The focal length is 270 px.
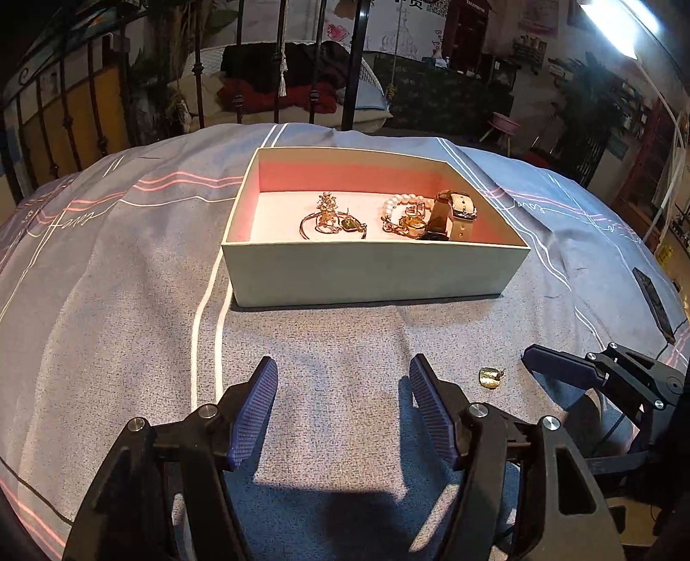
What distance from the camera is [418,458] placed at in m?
0.10

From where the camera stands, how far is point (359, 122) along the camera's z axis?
116.5 cm

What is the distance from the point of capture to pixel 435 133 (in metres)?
2.17

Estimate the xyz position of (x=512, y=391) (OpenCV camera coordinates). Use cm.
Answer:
(10.2, 6.1, 12.9)

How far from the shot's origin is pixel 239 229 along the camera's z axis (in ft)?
0.52

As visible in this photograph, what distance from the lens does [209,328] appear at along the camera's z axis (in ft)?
0.44

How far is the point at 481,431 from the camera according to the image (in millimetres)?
62

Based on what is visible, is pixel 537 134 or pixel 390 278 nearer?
pixel 390 278

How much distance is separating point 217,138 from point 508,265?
407mm

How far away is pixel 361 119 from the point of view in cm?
115.5

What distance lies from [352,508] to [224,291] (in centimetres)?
14.0

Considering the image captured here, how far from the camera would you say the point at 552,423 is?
0.190 feet

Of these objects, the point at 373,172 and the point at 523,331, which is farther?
the point at 373,172

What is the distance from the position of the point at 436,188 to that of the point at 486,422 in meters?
0.26

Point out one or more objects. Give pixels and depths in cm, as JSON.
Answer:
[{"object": "open cream box", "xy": [375, 263], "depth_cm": 14.2}, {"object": "grey striped bedspread", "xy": [130, 302], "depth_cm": 13.5}, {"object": "black iron bed rail", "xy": [354, 65], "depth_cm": 58.6}, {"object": "brooch", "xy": [328, 216], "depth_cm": 22.6}, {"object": "earring", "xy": [490, 378], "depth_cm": 13.5}, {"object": "brown-strapped watch", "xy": [453, 212], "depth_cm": 16.4}]

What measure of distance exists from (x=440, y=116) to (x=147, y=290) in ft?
9.17

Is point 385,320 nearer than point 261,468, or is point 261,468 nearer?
point 261,468

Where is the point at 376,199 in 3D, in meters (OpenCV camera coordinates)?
(0.033, -0.093, 0.258)
